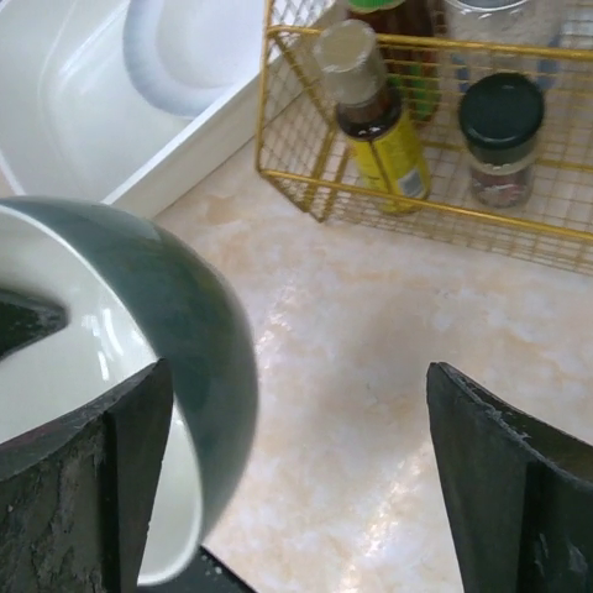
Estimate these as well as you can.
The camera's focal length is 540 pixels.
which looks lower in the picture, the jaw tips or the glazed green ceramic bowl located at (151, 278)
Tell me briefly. In the picture, the jaw tips appear lower than the glazed green ceramic bowl located at (151, 278).
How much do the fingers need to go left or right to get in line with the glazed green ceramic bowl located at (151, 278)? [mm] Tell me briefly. Roughly 48 millimeters to the left.
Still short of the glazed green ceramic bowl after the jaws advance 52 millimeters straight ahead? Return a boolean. false
